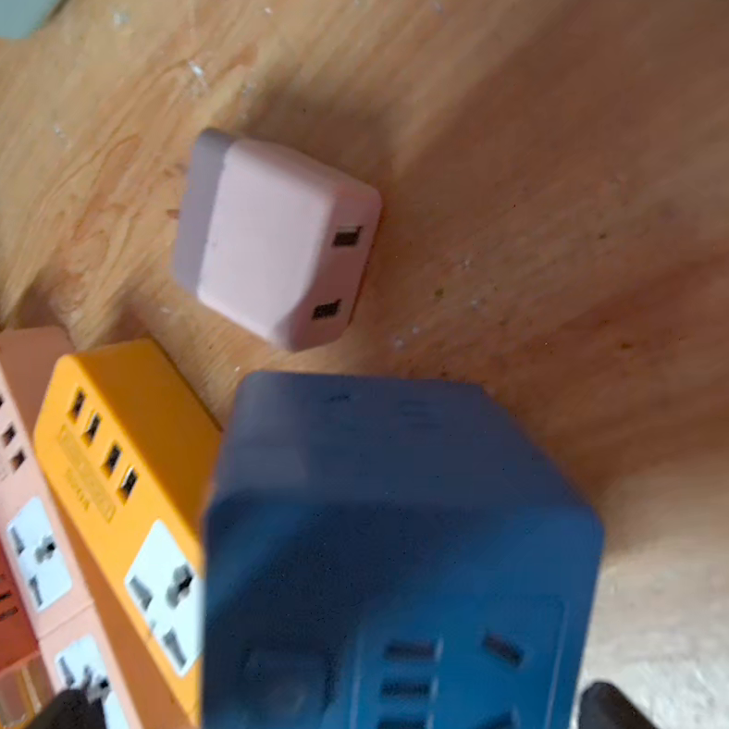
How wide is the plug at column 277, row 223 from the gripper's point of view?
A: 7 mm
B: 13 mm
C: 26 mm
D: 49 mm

D: 49 mm

